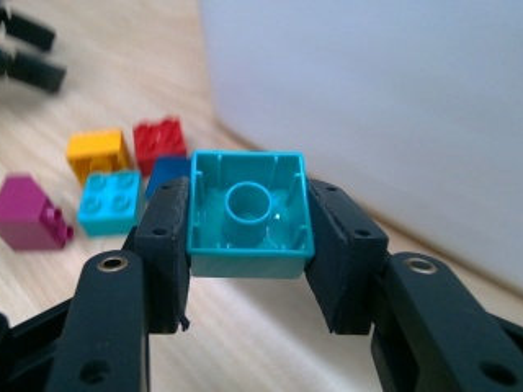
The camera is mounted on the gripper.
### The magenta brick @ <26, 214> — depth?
Approximately 177 mm.

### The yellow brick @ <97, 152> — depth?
Approximately 203 mm.

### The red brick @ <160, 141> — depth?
Approximately 222 mm.

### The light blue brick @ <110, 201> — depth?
Approximately 194 mm.

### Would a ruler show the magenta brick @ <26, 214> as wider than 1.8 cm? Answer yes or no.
yes

